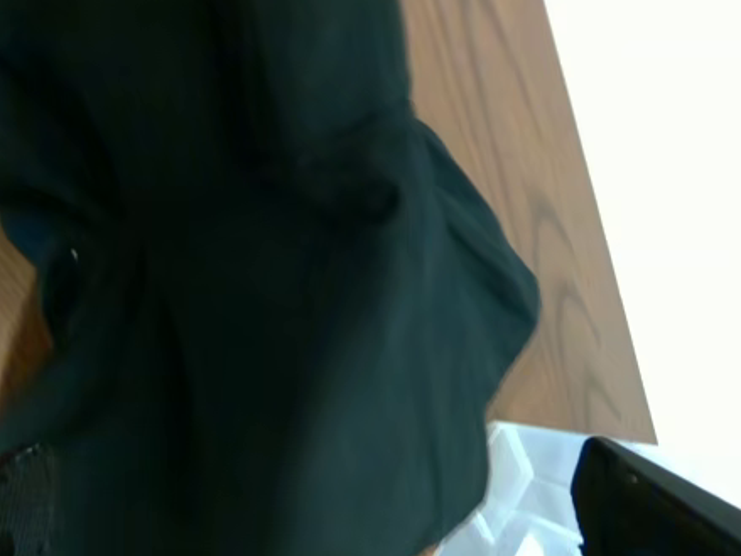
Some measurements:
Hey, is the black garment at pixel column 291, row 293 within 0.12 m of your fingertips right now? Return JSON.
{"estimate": true}

